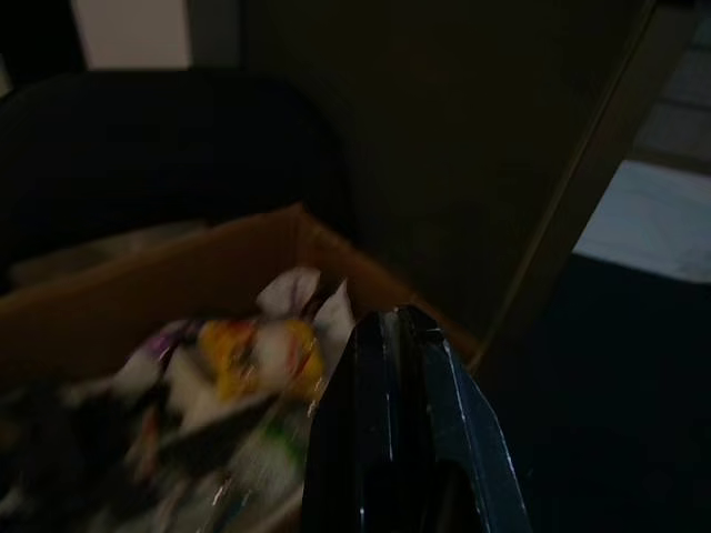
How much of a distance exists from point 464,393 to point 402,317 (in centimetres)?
2.3

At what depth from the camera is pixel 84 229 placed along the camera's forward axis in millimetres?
454

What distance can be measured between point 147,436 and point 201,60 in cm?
42.6

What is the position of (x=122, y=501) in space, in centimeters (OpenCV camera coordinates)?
(-15.5, 15.7, 29.6)

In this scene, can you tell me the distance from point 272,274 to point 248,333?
16.5 centimetres

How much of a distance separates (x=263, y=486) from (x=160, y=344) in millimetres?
181

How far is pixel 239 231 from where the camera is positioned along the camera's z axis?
484 millimetres

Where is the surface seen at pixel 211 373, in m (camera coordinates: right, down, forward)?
(-0.126, 0.094, 0.386)

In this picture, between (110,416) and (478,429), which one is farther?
(110,416)

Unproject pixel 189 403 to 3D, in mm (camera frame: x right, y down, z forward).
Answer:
(-137, 114, 366)

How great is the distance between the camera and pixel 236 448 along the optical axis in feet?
1.09

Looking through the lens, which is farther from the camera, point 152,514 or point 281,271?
point 281,271

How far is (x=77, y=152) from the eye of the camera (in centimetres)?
43.3

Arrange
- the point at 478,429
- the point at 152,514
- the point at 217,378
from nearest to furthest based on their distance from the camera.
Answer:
the point at 478,429 → the point at 152,514 → the point at 217,378

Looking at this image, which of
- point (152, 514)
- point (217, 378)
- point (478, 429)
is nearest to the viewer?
point (478, 429)

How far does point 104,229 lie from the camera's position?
46.3 centimetres

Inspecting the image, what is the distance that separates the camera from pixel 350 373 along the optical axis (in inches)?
3.09

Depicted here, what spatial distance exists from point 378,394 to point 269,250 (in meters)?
0.46

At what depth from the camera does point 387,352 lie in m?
0.08

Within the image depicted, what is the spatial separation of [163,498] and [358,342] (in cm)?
29.3

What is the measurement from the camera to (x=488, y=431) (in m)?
0.07

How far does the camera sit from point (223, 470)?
1.054ft
